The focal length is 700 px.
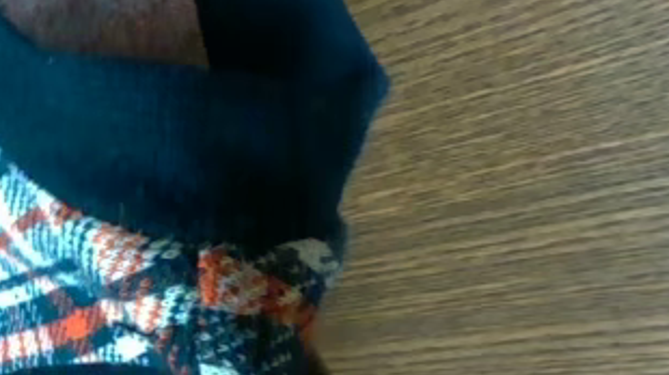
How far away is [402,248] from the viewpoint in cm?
14.6

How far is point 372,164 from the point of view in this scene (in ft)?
0.467

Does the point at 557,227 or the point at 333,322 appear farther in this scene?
the point at 333,322

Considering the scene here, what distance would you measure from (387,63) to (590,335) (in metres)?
0.064

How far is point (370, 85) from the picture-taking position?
13.5 centimetres

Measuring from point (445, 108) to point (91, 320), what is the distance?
0.285 ft

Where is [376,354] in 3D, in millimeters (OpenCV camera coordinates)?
(8, 35, 156)

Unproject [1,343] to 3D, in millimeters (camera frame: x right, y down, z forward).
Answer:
(-79, 37, 164)

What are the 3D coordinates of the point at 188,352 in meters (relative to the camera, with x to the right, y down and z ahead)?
(-0.016, 0.018, 0.080)

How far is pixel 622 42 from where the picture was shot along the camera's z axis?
12.2 centimetres

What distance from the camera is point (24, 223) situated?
5.84 inches

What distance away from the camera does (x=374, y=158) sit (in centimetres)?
14.2

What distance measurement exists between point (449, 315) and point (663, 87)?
5.9 cm

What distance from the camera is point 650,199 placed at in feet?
0.425

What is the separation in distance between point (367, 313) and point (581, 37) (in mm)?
70

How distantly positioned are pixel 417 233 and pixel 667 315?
0.046 m

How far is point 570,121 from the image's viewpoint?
0.129 metres

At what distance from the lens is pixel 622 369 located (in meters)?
0.141

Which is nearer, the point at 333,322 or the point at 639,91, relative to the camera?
the point at 639,91
